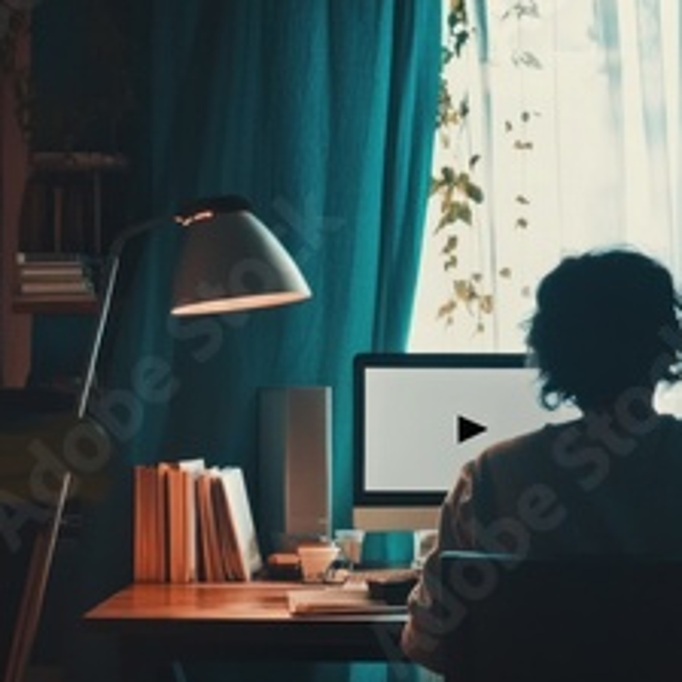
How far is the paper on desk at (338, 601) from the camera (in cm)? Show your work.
Edge pixels: (287, 604), (403, 604)
True span ≈ 18.8 cm
Span in pixels = 403 − 287 = 116 px
Focal length ≈ 1900 px
Distance from the camera = focal length × true span ÷ span in pixels = 1900 × 18.8 ÷ 116 = 307.9 cm
